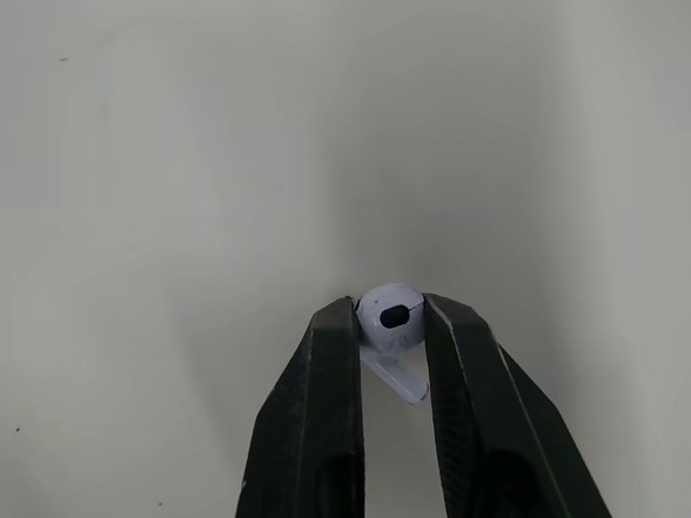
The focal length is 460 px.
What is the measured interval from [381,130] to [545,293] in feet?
0.17

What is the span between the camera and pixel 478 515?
0.06 metres

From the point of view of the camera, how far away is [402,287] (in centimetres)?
9.4

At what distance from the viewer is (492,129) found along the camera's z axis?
3.80 inches

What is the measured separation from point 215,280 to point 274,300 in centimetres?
1.4

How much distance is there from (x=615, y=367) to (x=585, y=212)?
0.04 metres

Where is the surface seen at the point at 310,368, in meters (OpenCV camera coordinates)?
(-0.005, 0.017, 0.071)

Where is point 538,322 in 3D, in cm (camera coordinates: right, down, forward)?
(4.5, 1.5, 10.5)

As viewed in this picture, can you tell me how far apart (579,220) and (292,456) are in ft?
0.26

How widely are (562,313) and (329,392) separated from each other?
0.07 metres

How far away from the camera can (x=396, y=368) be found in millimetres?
100

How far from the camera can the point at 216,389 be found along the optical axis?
0.10 metres

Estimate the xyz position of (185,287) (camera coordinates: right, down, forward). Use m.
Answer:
(-0.035, 0.006, 0.101)

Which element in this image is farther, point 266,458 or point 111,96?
point 111,96

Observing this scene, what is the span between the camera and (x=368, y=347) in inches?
3.80

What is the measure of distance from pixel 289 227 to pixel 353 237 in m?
0.01

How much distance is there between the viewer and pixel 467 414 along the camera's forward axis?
0.215 feet

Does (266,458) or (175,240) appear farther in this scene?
(175,240)

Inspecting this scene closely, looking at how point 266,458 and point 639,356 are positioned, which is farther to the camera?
point 639,356

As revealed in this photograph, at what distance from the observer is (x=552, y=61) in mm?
94

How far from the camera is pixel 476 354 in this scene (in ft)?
0.23
